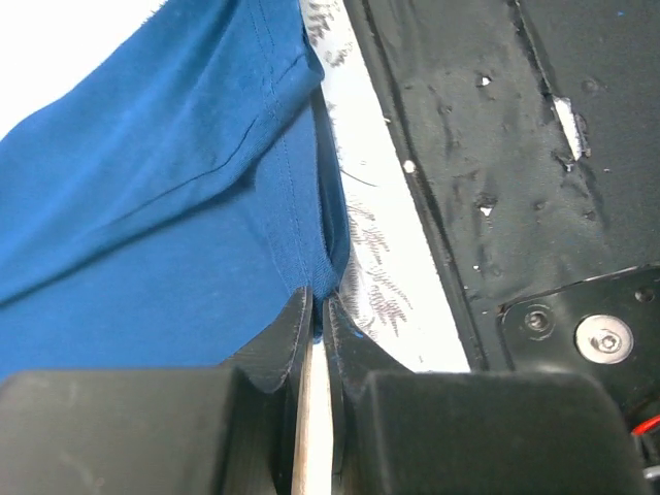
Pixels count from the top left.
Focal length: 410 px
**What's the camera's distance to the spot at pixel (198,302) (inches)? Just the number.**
8.3

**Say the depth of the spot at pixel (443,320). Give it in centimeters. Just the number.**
18.1

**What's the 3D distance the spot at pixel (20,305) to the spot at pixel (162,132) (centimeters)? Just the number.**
13.7

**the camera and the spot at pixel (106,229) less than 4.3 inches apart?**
no

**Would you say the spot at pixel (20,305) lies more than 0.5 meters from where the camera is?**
no

